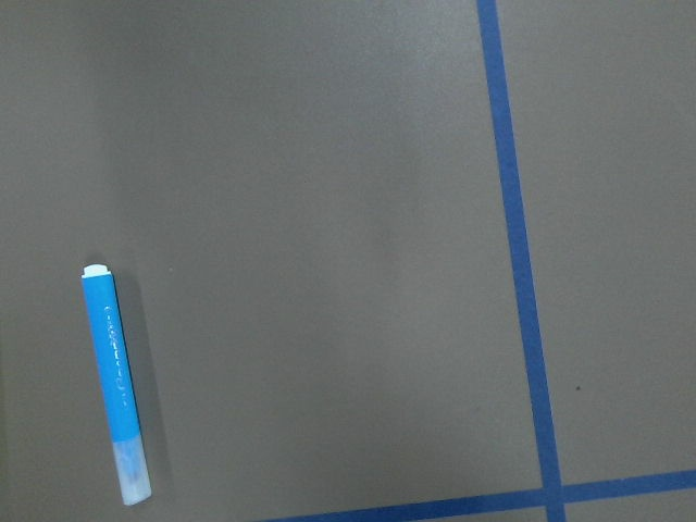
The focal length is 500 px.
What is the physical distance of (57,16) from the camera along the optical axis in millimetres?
277

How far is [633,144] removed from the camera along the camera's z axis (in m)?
0.26

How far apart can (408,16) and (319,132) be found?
7.8 centimetres

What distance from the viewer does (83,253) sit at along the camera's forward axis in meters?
0.28

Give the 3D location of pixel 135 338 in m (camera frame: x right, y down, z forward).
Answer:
(-0.117, 0.044, 0.276)

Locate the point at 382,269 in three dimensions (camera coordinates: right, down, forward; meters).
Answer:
(0.018, 0.005, 0.270)

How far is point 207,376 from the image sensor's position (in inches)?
10.81

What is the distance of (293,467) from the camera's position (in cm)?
27.3

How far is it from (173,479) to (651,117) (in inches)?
12.69

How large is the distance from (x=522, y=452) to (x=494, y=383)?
4.0 centimetres

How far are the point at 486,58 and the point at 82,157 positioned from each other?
226 mm

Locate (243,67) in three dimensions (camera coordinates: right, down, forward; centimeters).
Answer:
(-5.7, -10.4, 27.3)

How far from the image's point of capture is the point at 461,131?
0.27m

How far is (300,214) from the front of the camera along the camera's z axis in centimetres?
27.2

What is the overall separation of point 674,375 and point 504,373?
89mm

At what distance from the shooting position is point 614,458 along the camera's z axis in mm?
266

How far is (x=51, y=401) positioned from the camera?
27.8 cm

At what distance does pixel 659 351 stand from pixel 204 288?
0.24 metres
